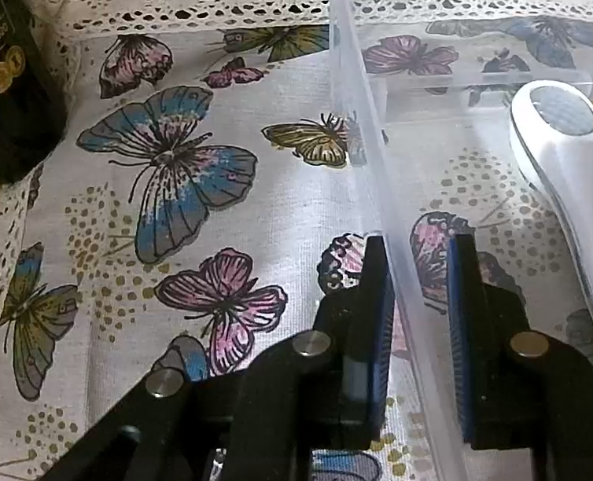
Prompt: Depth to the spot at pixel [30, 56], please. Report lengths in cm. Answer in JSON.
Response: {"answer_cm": 21}

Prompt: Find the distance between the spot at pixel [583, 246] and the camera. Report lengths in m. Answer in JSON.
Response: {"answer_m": 0.15}

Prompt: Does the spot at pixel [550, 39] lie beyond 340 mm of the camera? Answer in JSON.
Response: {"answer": false}

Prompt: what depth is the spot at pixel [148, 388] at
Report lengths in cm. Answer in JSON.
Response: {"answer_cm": 8}

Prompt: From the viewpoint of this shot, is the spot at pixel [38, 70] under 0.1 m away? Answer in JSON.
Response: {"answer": false}

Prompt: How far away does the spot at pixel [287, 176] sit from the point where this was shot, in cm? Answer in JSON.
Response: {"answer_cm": 21}

